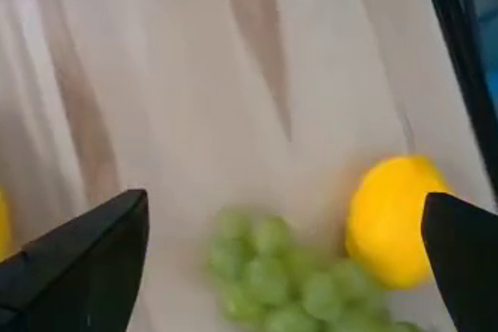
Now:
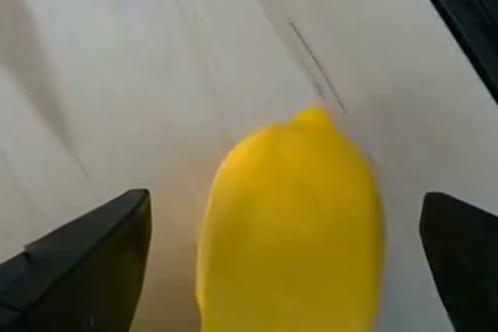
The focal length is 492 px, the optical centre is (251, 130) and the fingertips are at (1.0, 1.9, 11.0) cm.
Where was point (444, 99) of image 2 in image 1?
[467, 174]
